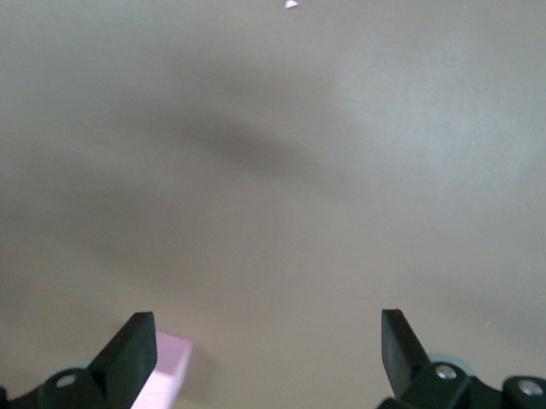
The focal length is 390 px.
Question: vertical offset, wrist-cam image, gripper line to the pink block
Answer: Estimate: 194 millimetres down.

Question: how far do I still have to push forward to be even with the pink block
Answer: Still 213 millimetres.

Question: My fingers vs the pink block: how far apart, left to right?
Answer: That's 129 millimetres left.

